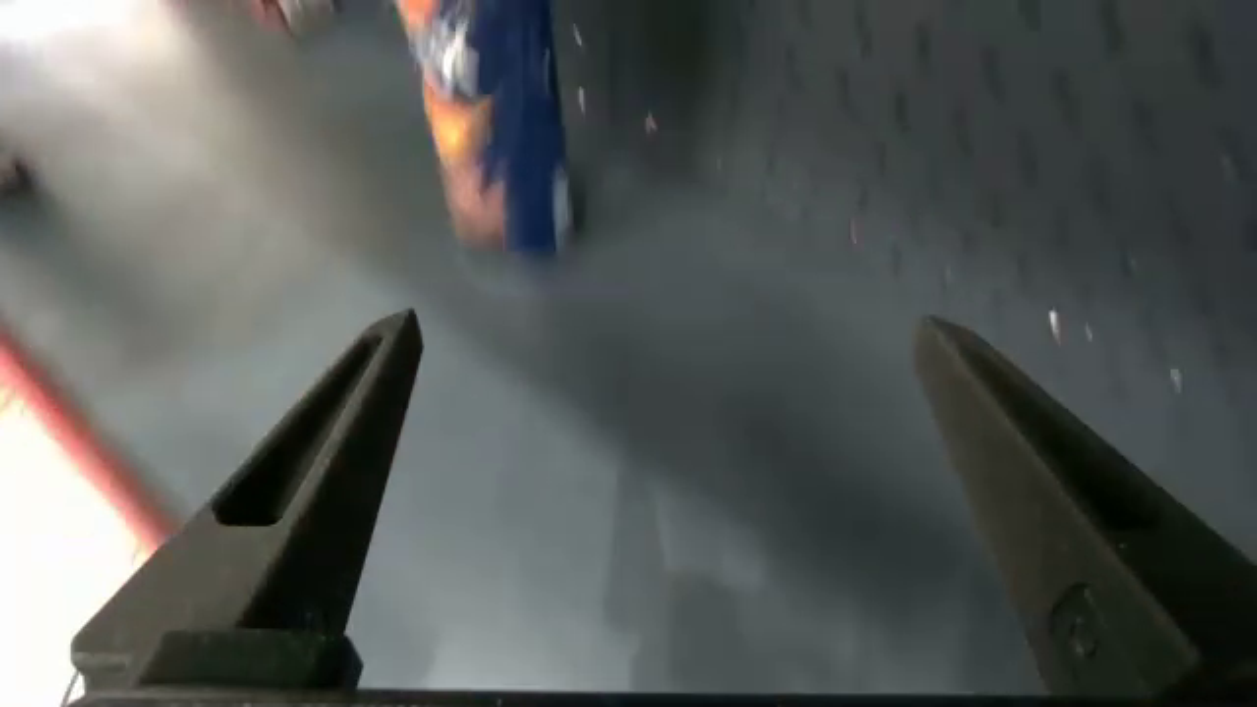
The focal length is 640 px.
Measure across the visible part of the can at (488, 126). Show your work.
True span ≈ 5.8 cm
Edge pixels: (431, 133), (560, 118)
Span in the image = √((560 − 431)² + (133 − 118)²) = 130 px
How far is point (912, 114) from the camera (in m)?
0.287
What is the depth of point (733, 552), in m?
0.260
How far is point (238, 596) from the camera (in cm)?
6.7
